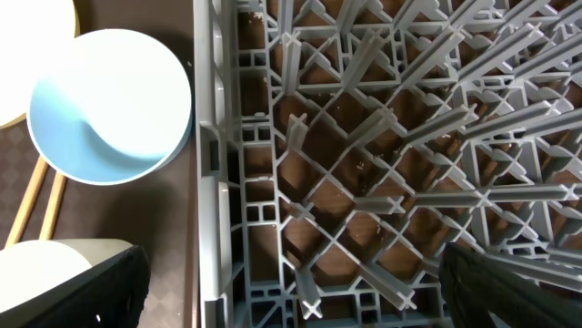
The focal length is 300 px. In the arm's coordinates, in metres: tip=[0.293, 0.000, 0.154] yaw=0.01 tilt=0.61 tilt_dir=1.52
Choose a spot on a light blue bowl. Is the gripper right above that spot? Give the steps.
Light blue bowl: at (110, 113)
Going straight down, the gripper lands at: (281, 237)
Error right in the image ≈ -0.156 m
Error up in the image ≈ 0.108 m
Image right, in the arm's axes = (cos(yaw), sin(yaw)) = (cos(0.01), sin(0.01)) = (1.000, 0.010)
Image up, in the arm's axes = (-sin(yaw), cos(yaw)) = (-0.010, 1.000)
Move = error right × image right + error up × image up = -0.156 × (1.000, 0.010) + 0.108 × (-0.010, 1.000) = (-0.157, 0.106) m
New position = tip + move = (0.293, 0.000) + (-0.157, 0.106) = (0.136, 0.106) m
Length of the move = √((-0.157)² + 0.106²) = 0.189 m
Lined up (within 0.02 m)? 0.189 ≥ 0.02, so no
